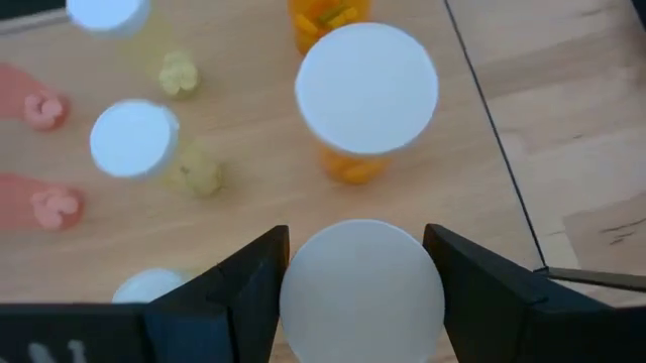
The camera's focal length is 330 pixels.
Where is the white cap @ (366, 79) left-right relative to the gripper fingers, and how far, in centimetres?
right 0.3
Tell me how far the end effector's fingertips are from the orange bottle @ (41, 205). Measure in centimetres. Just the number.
16.8
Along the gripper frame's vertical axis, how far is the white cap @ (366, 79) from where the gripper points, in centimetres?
up 5.0
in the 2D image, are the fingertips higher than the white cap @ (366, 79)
no
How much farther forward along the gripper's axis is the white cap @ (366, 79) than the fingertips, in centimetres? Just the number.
2.4
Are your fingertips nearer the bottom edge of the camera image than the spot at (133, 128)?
yes
